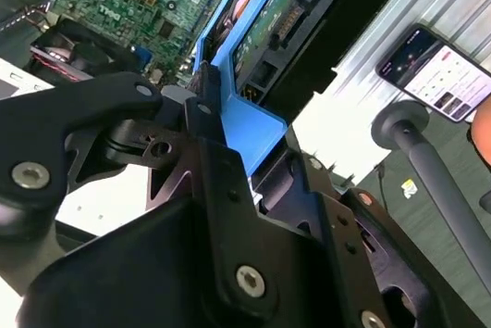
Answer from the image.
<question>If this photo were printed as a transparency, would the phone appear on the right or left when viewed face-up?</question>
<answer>right</answer>
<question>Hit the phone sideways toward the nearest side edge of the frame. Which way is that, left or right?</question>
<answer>right</answer>
